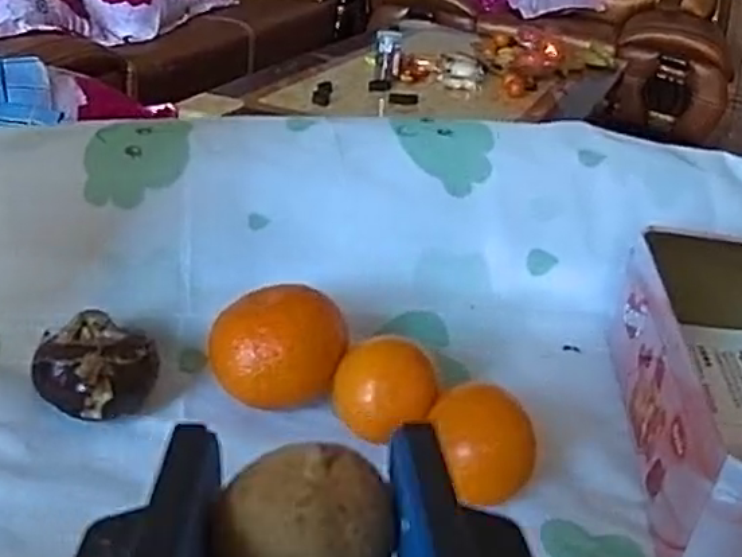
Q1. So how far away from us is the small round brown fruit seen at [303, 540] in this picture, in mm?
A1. 102 millimetres

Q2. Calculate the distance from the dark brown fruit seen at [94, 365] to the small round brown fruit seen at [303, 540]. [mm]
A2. 170 millimetres

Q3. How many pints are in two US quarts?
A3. There are four pints in two US quarts.

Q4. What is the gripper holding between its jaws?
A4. A round, brownish fruit is between the gripper's jaws.

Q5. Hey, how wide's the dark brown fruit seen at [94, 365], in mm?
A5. 41 millimetres

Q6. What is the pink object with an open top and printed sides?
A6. It is a pink box with pictures printed on it.

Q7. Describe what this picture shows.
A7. A gripper holds a round brownish item over a pale cloth with green cartoon prints, near three orange fruits, a dark purplish fruit and an open box, with a cluttered table and brown seats behind.

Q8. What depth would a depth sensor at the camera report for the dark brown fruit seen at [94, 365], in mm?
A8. 258 millimetres

